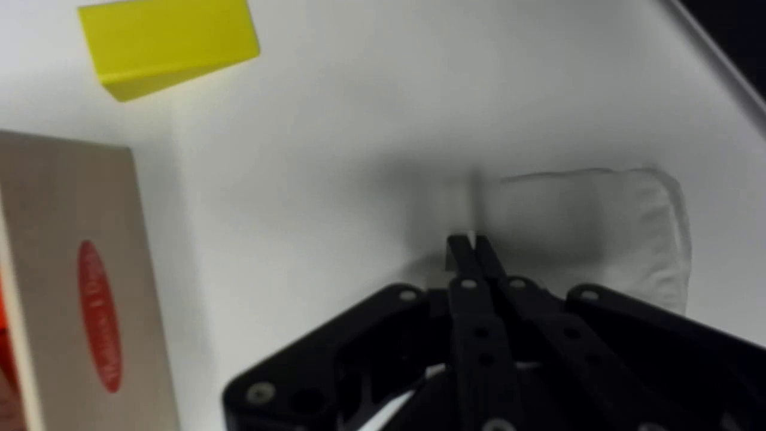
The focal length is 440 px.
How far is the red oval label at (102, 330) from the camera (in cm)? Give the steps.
Real size ~ 5.4 cm
Endpoints: (85, 240), (114, 392)
Size in pixels = sqrt((114 - 85)**2 + (392 - 240)**2) = 155 px
Depth = focal length * real size / size in pixels = 440 * 5.4 / 155 = 15.3 cm
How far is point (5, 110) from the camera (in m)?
0.191
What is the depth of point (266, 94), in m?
0.180
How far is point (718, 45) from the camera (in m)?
0.160
